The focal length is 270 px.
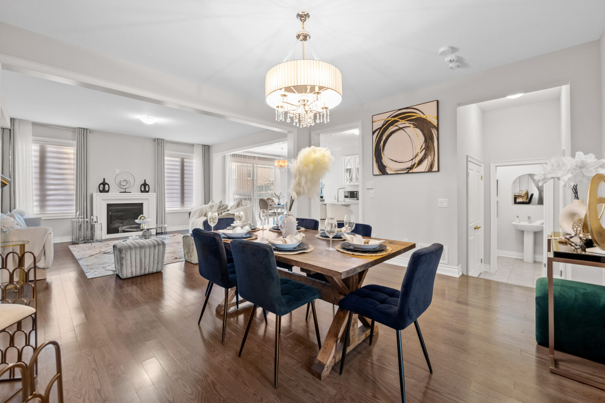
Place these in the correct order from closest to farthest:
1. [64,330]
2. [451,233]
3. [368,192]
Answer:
[64,330], [451,233], [368,192]

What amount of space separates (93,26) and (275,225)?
8.41ft

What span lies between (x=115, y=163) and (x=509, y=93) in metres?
8.24

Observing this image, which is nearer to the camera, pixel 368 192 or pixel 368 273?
pixel 368 273

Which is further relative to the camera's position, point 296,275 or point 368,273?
point 368,273

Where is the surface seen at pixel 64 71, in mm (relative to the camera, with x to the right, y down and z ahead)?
(-2413, -1320, 2771)

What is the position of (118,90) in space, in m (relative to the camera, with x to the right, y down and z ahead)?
(-2.11, -1.27, 3.12)

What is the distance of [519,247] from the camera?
17.1ft

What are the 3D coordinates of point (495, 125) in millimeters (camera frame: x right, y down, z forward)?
(3392, -1342, 4793)

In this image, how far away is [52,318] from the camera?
248 cm

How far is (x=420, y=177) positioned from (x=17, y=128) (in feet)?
25.7

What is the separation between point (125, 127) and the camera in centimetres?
641

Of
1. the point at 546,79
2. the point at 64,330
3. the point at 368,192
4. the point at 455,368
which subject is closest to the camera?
the point at 455,368

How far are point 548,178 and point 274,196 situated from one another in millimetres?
2036

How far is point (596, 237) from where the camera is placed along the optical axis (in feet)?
5.23

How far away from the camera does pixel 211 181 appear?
346 inches

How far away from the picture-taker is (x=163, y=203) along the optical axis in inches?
306

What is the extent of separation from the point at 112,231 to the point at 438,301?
7527mm

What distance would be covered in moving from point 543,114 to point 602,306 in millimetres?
3839

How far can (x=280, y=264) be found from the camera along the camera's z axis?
300 centimetres

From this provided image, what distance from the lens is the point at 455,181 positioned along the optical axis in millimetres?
3633

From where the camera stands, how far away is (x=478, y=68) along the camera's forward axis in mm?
3340

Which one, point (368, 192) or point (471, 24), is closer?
point (471, 24)
